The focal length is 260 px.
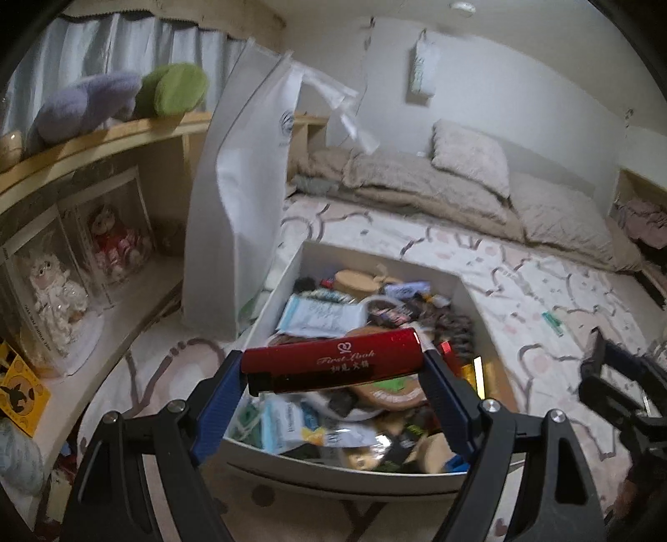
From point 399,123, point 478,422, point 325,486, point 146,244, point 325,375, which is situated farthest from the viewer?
point 399,123

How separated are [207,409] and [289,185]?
3.164ft

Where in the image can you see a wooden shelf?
(126,138)

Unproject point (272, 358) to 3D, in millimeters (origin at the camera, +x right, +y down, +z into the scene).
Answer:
(-25, 31, 105)

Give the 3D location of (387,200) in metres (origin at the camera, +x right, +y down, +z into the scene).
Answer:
(0.200, -0.302, 0.856)

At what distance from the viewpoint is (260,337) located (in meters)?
0.24

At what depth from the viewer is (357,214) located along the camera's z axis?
2.608 feet

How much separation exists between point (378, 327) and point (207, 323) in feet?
0.77

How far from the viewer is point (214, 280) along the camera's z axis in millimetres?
289

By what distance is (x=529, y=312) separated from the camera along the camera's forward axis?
47.3 centimetres

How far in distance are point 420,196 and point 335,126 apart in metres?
0.66

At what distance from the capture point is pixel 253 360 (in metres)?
0.10

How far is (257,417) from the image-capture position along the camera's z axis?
19.4cm

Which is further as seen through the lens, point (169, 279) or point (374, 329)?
point (169, 279)

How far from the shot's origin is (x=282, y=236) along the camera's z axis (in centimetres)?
62.0

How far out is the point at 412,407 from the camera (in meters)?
0.20

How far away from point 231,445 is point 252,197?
258 millimetres

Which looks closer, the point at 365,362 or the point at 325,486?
the point at 365,362
